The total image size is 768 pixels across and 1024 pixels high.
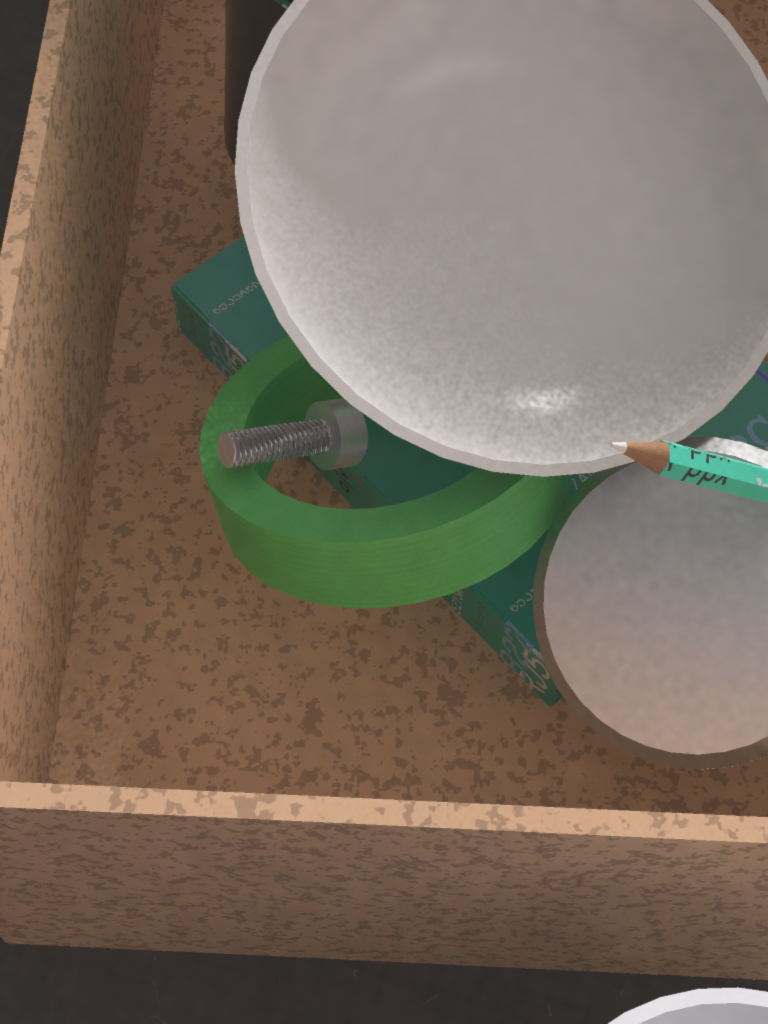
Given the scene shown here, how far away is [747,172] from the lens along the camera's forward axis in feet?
1.463

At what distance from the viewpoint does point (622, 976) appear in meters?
0.445

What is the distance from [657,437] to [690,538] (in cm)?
2.7

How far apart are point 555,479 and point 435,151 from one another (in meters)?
0.095

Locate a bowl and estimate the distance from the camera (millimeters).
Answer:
[513, 218], 449 millimeters

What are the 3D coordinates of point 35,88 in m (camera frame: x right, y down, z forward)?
(-0.092, -0.112, 0.435)

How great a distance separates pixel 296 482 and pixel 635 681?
0.460 ft

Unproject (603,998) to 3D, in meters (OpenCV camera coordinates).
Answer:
(0.059, 0.131, 0.442)

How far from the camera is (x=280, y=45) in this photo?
0.413 metres

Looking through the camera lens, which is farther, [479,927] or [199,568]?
[199,568]

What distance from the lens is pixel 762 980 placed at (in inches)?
17.51

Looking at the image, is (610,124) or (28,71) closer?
(610,124)

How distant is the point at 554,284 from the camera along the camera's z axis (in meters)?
0.448

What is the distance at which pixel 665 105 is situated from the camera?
45.4cm

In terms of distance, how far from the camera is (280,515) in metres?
0.426

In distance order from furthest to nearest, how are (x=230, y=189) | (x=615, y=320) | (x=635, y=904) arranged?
(x=230, y=189)
(x=615, y=320)
(x=635, y=904)

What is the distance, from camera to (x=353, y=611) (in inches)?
19.39

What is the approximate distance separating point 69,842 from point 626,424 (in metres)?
0.176
